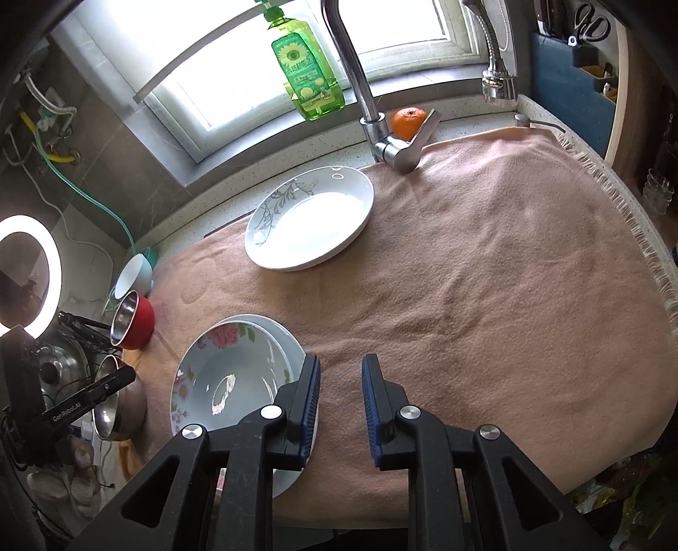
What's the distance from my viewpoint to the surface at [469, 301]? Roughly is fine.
9 inches.
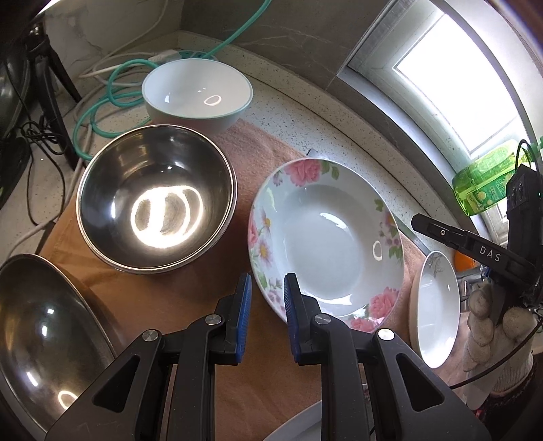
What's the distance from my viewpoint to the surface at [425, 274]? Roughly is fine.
10 inches.
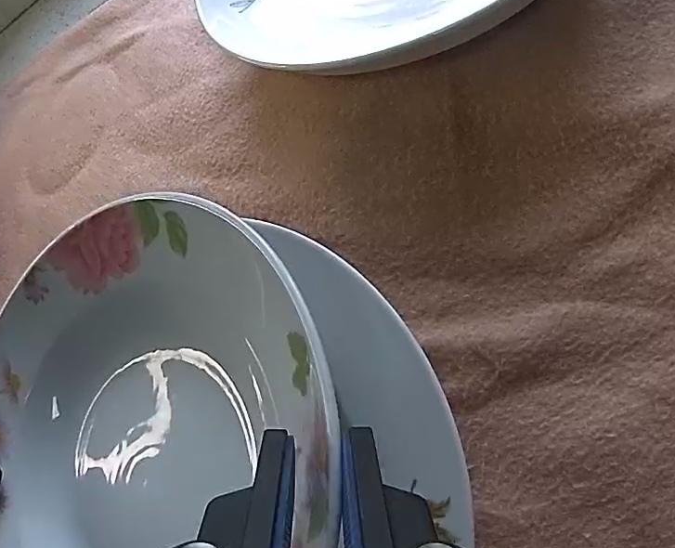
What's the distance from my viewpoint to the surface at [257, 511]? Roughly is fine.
4 inches.
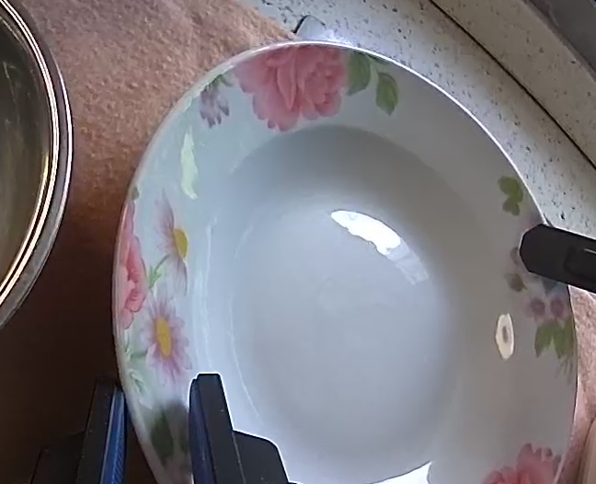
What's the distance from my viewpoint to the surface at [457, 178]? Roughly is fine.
8 inches.
